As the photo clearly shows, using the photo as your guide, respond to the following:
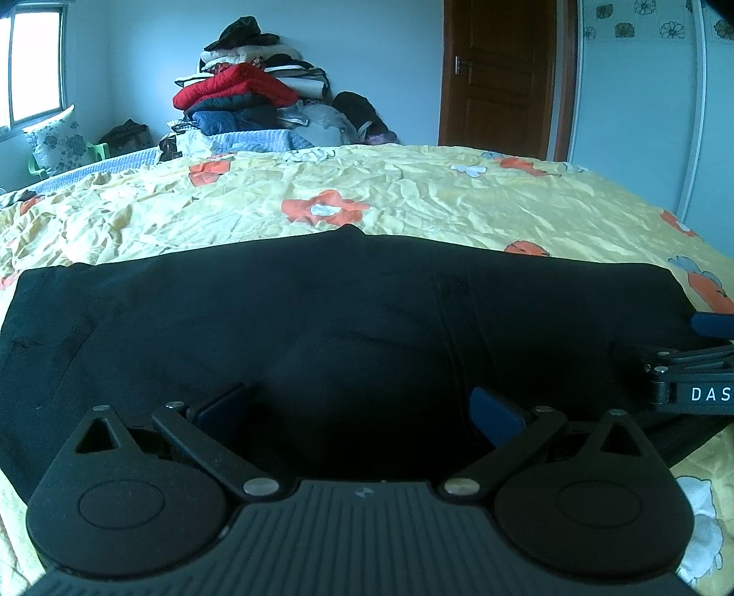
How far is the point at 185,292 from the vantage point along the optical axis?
8.24 inches

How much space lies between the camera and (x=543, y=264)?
9.47 inches

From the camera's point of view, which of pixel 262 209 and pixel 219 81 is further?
pixel 219 81

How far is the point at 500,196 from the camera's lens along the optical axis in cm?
41.5

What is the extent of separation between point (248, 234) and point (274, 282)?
116 millimetres

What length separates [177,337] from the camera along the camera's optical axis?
0.589 feet

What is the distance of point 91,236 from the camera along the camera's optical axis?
1.026ft

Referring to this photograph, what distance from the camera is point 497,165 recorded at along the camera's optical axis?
554 mm

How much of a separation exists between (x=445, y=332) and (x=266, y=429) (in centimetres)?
11.0

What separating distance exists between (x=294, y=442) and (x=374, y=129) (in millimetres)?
2328

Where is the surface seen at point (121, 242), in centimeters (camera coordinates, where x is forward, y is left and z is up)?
(30.7, 27.4, 7.3)

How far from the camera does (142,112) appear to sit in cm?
201.6

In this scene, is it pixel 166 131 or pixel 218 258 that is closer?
pixel 218 258

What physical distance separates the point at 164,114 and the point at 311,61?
124.4 centimetres

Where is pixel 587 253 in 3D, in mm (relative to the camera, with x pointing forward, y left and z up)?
(288, -224, 55)

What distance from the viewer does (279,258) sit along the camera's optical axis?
0.240m

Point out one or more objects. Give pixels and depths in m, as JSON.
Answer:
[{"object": "bed", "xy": [413, 202], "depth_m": 0.381}]

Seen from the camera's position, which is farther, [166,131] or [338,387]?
[166,131]
